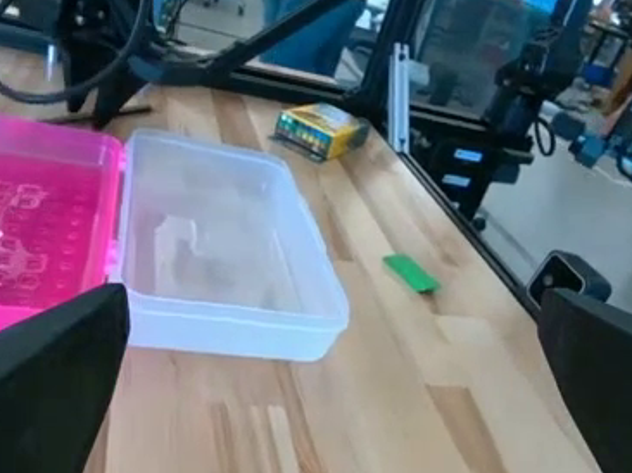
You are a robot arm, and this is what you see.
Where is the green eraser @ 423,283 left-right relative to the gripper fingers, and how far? 0.089 meters to the right
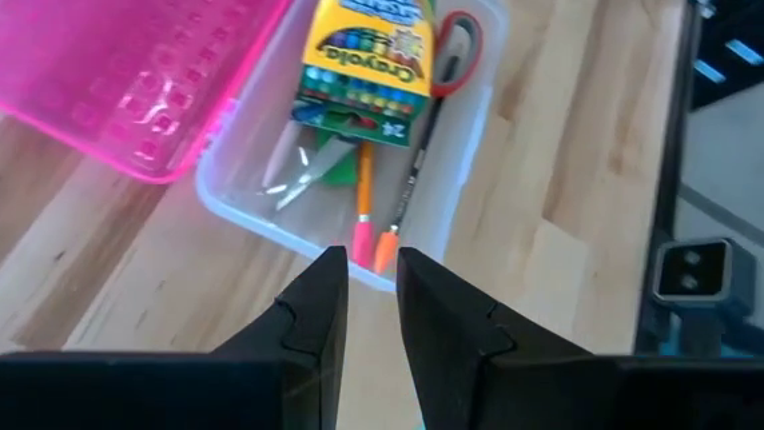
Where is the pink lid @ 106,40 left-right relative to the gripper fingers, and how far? 0.143 meters to the left
